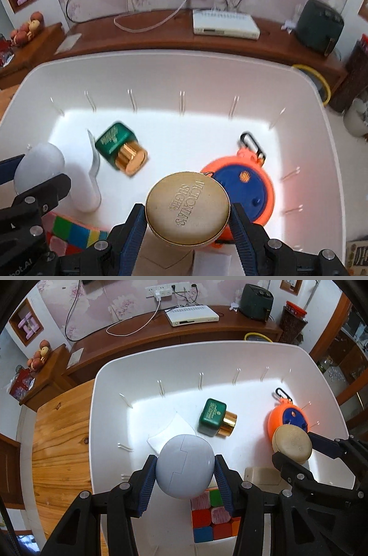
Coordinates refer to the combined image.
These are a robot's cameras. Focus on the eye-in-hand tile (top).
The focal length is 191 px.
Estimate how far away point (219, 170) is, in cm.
15.9
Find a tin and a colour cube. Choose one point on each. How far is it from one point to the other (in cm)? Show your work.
Tin: pixel (187, 212), depth ≈ 10.8 cm
Colour cube: pixel (74, 234), depth ≈ 11.6 cm
Gap in the image plane ≈ 8.8 cm
Depth gap = 11.6 - 10.8 = 0.8 cm
Total distance = √(gap in the image plane² + depth gap²) = √(8.8² + 0.8²) = 8.8 cm
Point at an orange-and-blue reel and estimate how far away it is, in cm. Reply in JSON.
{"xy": [250, 187], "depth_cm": 15.4}
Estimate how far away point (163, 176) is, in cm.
19.3
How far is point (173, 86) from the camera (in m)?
0.185
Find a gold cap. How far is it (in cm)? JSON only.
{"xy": [132, 159], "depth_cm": 16.8}
